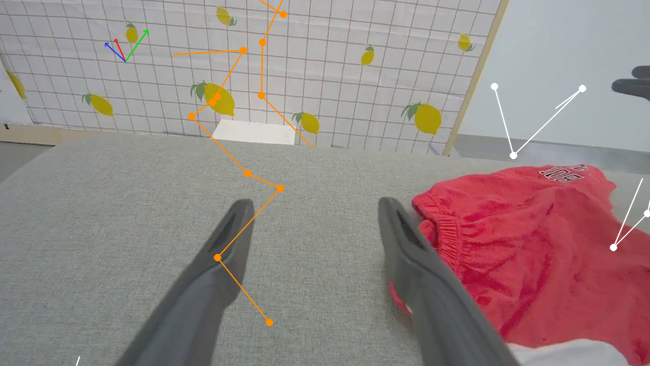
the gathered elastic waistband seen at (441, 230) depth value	237 millimeters
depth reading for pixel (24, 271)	215 millimeters
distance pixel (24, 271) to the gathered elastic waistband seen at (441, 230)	314 millimeters
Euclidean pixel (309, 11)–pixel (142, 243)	690 millimeters
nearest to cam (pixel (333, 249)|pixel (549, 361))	pixel (549, 361)
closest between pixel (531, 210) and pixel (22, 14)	pixel (531, 210)
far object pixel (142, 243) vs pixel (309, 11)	pixel (309, 11)
